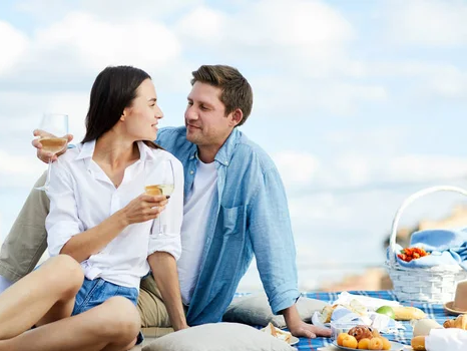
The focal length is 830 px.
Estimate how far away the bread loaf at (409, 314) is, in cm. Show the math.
Edges: (394, 313), (425, 313)
Real size ≈ 17.3 cm
Size in pixels = 425 - 394 = 31 px
Distance from the camera = focal length · real size / size in pixels = 830 · 17.3 / 31 = 463.2 cm
